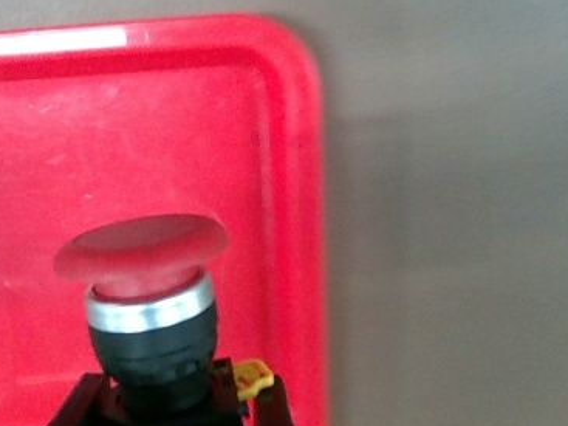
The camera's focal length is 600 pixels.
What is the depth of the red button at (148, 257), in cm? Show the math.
Real span ≈ 3.7 cm
Endpoints: (62, 275), (226, 242)
Apparent span = √((226 − 62)² + (275 − 242)²) = 167 px
Distance from the camera = focal length × real span / apparent span = 600 × 3.7 / 167 = 13.3 cm
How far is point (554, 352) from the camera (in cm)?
33.2
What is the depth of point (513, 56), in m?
0.29
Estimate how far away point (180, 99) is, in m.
0.30
